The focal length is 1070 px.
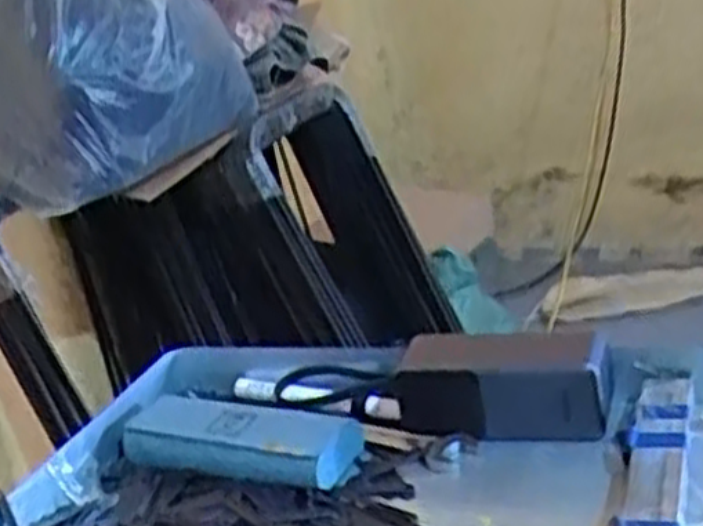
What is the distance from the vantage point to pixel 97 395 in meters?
1.824

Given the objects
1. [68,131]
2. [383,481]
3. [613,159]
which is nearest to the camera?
[383,481]

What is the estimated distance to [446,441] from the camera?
0.675 meters

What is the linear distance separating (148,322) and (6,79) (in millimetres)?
569

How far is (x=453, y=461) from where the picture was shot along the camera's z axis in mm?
661

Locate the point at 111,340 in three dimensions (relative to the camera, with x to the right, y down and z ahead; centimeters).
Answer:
(-41.6, 13.4, 184.2)

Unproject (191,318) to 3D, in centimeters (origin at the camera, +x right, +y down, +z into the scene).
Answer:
(-26.7, 9.2, 178.0)

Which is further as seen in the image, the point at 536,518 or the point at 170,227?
the point at 170,227

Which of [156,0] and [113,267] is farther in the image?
[113,267]

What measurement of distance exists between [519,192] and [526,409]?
215.3 centimetres

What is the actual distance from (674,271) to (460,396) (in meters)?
2.064

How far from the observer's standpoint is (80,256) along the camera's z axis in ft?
5.784

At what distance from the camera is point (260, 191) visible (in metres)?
1.594

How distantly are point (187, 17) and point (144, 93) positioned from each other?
118 mm

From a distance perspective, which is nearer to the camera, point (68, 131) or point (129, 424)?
point (129, 424)

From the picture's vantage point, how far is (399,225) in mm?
1829

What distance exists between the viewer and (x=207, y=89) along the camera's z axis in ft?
4.871

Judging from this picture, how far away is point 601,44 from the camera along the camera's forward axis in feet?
7.558

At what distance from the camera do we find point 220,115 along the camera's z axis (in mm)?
1532

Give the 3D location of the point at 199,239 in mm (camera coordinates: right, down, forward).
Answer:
(-239, -37, 1681)

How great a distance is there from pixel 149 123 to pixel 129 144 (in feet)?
0.132

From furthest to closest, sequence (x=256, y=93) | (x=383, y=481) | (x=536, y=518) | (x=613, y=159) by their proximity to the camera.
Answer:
(x=613, y=159), (x=256, y=93), (x=383, y=481), (x=536, y=518)

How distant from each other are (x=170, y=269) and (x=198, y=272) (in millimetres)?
48
